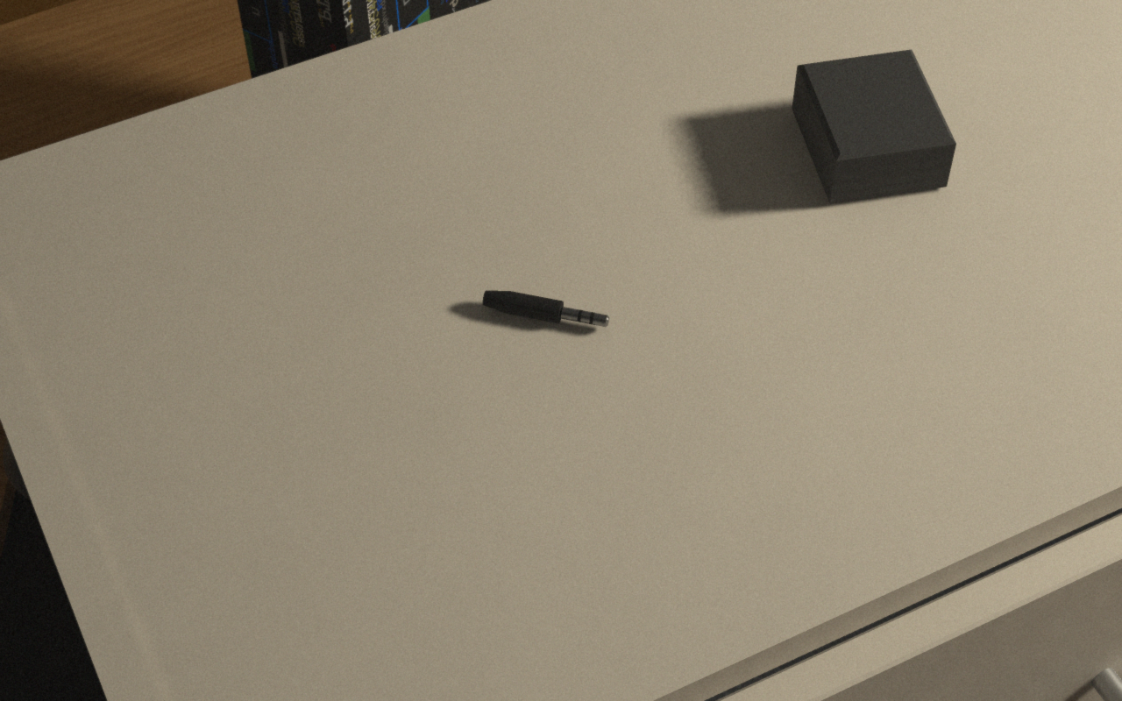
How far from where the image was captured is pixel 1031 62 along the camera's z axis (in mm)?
588

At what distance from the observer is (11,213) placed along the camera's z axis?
548mm

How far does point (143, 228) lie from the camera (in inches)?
21.42

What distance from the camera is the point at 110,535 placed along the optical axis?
1.557 ft

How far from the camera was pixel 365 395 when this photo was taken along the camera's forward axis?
1.651 ft

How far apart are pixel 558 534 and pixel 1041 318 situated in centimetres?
15.6

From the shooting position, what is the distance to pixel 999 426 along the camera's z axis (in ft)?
1.625

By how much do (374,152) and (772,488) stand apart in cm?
17.1

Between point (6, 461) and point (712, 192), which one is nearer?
point (712, 192)

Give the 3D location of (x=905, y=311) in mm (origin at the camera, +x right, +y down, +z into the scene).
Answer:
(99, -11, 521)

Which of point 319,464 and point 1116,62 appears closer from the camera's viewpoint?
point 319,464

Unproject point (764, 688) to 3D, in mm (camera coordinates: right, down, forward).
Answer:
(52, 86, 461)

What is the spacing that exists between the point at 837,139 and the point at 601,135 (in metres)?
0.076

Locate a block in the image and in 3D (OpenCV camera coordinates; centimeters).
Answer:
[872, 126], at (9.3, -6.7, 53.9)

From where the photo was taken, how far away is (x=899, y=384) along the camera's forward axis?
0.505 metres

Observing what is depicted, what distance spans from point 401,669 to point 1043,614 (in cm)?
17.4

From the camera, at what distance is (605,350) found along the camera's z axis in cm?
51.3

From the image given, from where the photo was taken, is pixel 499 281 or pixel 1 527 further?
pixel 1 527
